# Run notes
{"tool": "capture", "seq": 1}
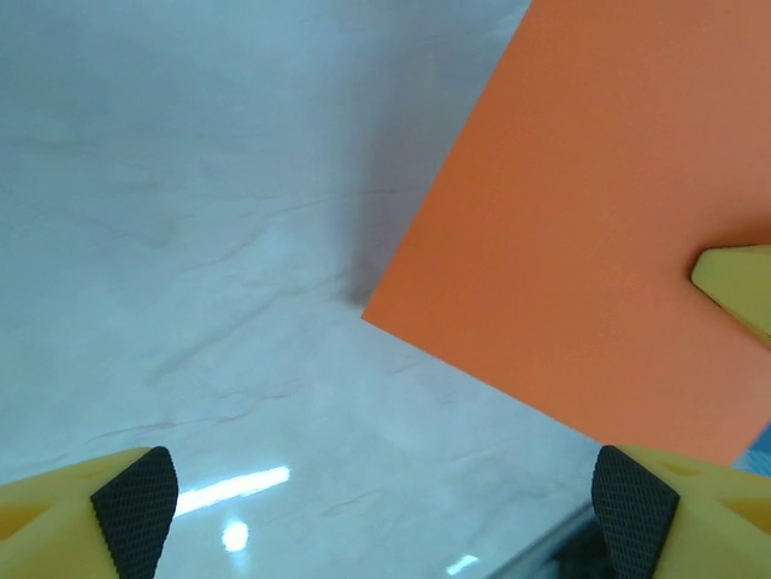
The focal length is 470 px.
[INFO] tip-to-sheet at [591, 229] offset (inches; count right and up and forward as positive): [3.4, 0.4, 4.5]
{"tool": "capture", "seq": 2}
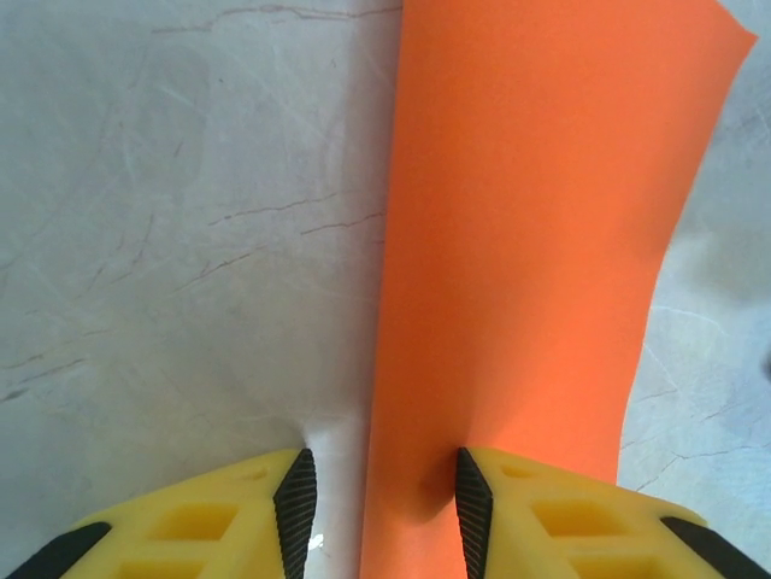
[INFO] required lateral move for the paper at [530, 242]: right
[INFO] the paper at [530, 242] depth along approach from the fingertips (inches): 1.0
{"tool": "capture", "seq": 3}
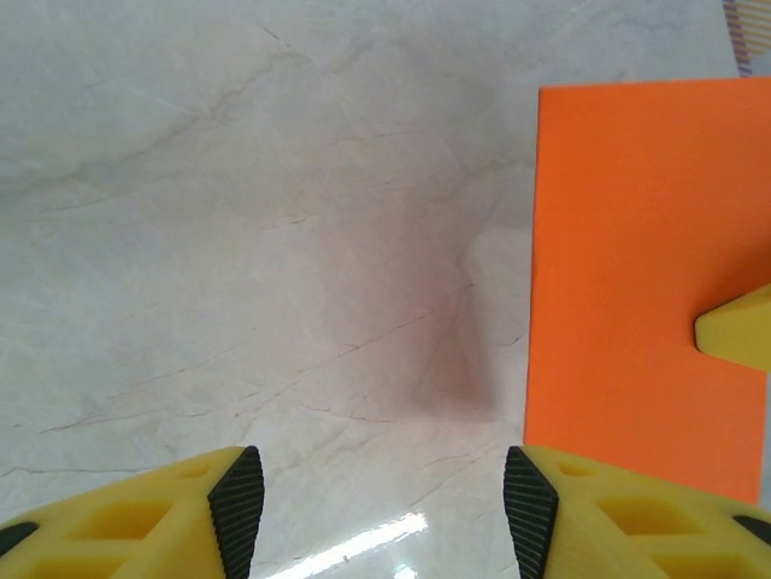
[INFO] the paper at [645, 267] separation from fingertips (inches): 6.3
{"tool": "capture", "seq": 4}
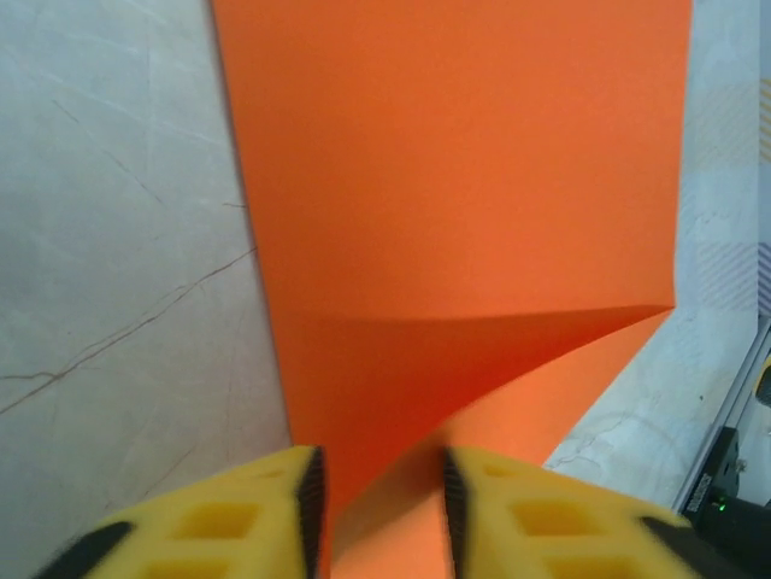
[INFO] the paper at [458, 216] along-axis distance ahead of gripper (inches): 1.3
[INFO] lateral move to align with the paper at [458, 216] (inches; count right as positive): 0.7
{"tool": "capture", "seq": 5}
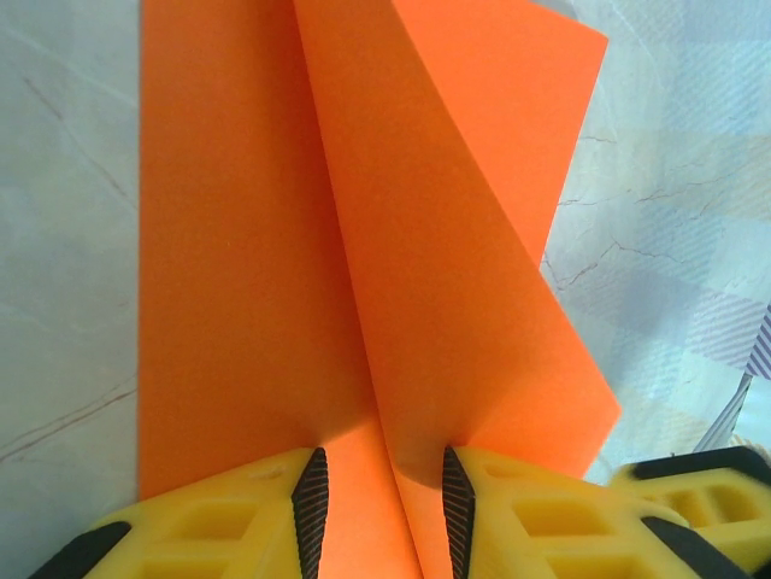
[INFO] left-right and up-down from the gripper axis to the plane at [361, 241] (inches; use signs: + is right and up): [-0.1, 1.8]
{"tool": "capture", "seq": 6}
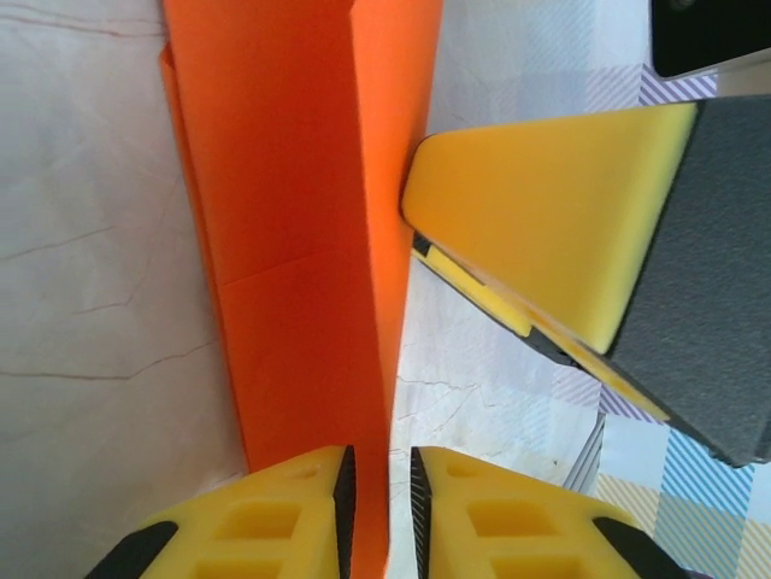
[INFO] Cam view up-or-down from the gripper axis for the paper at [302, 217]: up
